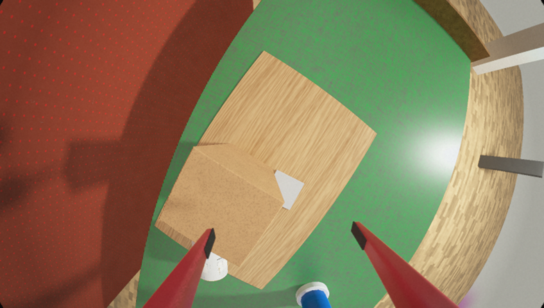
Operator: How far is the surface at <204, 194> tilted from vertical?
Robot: 90 deg.
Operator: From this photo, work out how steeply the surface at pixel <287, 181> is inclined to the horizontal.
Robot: 0 deg.
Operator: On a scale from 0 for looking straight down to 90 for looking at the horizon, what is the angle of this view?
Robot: 5 deg.
